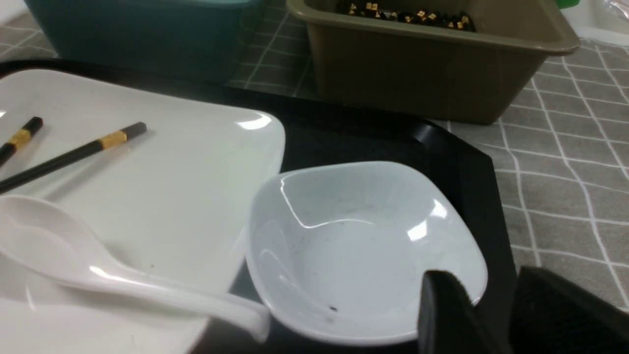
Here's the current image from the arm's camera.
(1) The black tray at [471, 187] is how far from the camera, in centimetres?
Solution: 32.1 centimetres
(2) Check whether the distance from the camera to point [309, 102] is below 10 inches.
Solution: No
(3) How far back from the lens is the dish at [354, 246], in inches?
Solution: 11.2 inches
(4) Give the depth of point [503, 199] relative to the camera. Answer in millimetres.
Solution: 336 millimetres
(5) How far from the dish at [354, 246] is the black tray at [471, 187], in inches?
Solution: 4.0 inches
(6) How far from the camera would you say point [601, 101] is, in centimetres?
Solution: 48.1 centimetres
